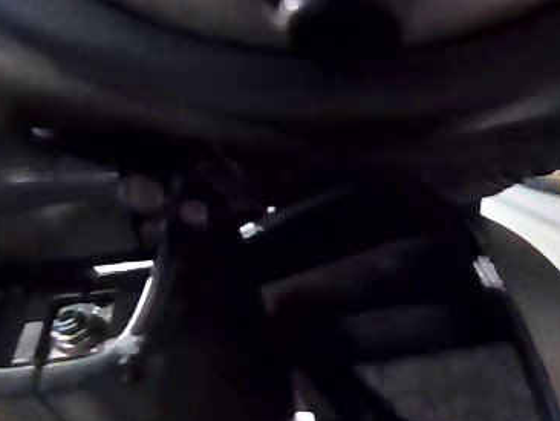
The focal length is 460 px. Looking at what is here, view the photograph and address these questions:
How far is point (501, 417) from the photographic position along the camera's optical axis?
5.7 cm

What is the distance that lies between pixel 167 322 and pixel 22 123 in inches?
1.18

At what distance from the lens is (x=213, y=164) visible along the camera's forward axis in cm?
6.3

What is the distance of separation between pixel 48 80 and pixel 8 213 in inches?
0.72

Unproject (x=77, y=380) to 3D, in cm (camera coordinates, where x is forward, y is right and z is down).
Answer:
(5.1, -2.3, 1.9)

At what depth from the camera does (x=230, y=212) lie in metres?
0.066

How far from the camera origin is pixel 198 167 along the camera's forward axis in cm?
6.3

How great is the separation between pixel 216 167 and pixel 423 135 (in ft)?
0.087

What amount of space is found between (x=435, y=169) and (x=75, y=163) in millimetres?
46

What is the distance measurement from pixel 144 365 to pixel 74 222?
2.1 centimetres

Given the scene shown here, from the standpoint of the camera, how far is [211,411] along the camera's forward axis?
5.8 centimetres

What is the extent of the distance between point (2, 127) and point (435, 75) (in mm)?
53

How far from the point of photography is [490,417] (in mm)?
58

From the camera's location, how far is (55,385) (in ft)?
0.170

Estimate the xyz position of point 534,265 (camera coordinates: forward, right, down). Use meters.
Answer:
(0.070, 0.040, 0.009)

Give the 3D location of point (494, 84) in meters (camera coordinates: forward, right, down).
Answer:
(0.055, 0.025, -0.014)

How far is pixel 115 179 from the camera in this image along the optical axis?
58 mm

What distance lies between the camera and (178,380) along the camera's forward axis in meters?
0.055
